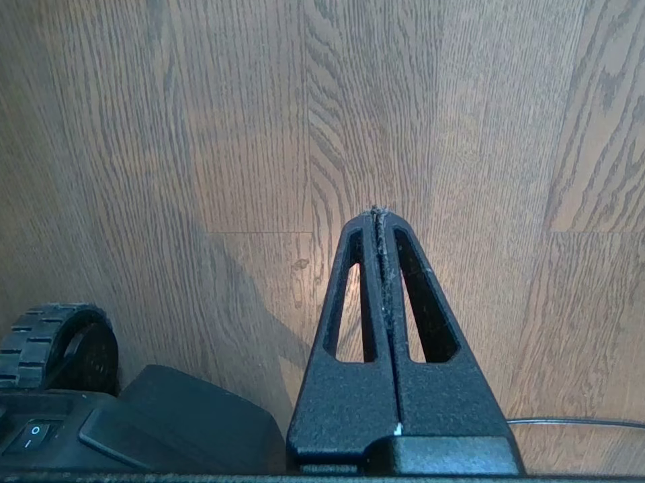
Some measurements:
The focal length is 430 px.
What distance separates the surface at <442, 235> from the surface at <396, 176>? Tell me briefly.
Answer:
Approximately 8.4 centimeters.
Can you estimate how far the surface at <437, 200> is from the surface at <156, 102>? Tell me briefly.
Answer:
It comes to 30.0 centimeters.
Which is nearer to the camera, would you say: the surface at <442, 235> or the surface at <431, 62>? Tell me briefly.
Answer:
The surface at <431, 62>, I think.
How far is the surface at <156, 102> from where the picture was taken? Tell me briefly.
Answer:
That's 43.5 centimeters.
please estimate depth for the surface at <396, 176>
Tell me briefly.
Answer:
The camera is 44.3 centimeters from the surface at <396, 176>.
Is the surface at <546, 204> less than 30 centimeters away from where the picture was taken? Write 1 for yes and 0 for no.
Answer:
0
